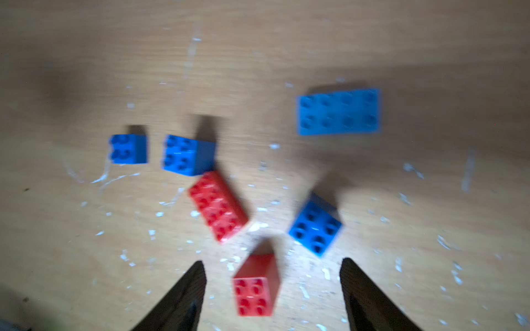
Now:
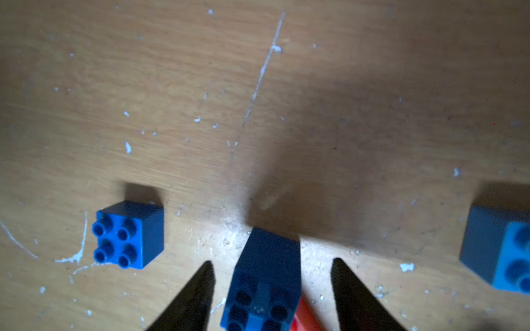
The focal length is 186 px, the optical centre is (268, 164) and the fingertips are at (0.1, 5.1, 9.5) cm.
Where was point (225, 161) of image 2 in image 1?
[176, 103]
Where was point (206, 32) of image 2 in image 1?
[165, 38]
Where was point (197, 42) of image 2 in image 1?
[161, 44]
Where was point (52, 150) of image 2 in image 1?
[93, 114]
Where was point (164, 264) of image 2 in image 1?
[148, 172]
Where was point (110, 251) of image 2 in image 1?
[117, 153]
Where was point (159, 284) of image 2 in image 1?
[146, 186]
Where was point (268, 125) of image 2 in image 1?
[195, 78]
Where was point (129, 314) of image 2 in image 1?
[130, 210]
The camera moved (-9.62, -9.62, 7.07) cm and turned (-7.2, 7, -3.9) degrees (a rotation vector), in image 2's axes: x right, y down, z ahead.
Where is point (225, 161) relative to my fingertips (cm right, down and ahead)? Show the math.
Match in image 1: (176, 103)
Lens distortion: small
Without the rotation = (176, 103) rotated by (7.2, -7, 3.9) degrees = (145, 62)
Parallax in y = 62 - 161 = -99 px
Pixels from centre = 62 - 164 = -102 px
Depth = (focal length * move down - pixels from centre * move ahead) / parallax = (186 * (-9.62) - (-102) * 7.07) / (-99) = (-1789.32 - (-721.14)) / (-99) = -1068.18 / (-99) = 10.8 cm
Right of the camera = (x - centre x) * depth / focal length = (225 - 268) * 10.8 / 186 = -2.5 cm
Down from the camera = (y - centre y) * depth / focal length = (161 - 164) * 10.8 / 186 = -0.2 cm
From the fingertips = (right, down, depth) - fingertips = (-2.5, -0.2, 10.8) - (0.1, 5.1, 9.5) = (-2.6, -5.3, 1.3) cm
Between the fingers? no
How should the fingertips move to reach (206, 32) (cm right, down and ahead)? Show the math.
Match in image 1: (165, 38)
Lens distortion: small
Without the rotation = (165, 38) rotated by (7.2, -7, 3.9) degrees = (131, -22)
Parallax in x = 131 - 206 = -75 px
Pixels from centre = 131 - 268 = -137 px
Depth = (focal length * move right - pixels from centre * move ahead) / parallax = (186 * (-9.62) - (-137) * 7.07) / (-75) = (-1789.32 - (-968.59)) / (-75) = -820.73 / (-75) = 10.9 cm
Right of the camera ≈ -3.6 cm
Down from the camera ≈ -7.2 cm
From the fingertips = (right, down, depth) - fingertips = (-3.6, -7.2, 10.9) - (0.1, 5.1, 9.5) = (-3.7, -12.3, 1.4) cm
Between the fingers? no
